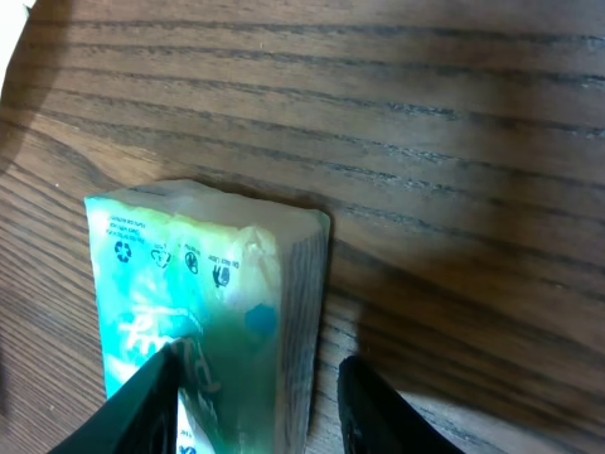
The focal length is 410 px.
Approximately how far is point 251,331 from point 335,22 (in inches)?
2.49

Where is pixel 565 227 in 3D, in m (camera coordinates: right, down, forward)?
(0.048, 0.000, 0.078)

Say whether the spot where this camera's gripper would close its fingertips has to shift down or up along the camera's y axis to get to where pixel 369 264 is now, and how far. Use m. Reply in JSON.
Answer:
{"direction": "up", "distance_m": 0.026}

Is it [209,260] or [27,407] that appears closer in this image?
[209,260]

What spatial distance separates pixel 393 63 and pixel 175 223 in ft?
0.17

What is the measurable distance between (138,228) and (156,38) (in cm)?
4.9

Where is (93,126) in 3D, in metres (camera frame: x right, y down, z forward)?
(-0.060, -0.029, 0.113)

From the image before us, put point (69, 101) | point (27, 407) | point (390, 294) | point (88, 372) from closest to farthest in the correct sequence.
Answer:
point (390, 294)
point (69, 101)
point (88, 372)
point (27, 407)

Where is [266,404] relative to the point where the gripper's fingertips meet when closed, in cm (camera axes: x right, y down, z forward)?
(0.1, 0.1, -1.3)

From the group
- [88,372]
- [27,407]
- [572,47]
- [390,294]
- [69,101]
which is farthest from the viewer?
[27,407]

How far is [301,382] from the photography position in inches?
3.78

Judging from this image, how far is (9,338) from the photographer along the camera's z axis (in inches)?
6.27

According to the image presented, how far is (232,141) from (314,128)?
0.02m

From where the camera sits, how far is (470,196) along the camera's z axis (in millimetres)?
82

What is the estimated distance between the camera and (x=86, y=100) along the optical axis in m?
0.11

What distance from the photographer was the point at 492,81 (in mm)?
76

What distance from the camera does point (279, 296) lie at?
77 mm

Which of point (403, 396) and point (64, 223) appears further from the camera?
point (64, 223)

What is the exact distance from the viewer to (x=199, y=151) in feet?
0.33

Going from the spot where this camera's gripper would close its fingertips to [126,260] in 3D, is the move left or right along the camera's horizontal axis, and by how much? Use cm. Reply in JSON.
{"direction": "left", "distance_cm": 3.1}

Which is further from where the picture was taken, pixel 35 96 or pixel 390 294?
pixel 35 96

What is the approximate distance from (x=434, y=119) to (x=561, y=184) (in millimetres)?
25

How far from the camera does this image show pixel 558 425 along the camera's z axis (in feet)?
0.29

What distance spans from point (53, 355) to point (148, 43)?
4.83 inches

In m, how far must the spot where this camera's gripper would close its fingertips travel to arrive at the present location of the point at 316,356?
0.01

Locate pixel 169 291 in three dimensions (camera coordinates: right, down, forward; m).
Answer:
(-0.028, 0.014, 0.083)

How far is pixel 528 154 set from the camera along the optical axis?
3.02 inches
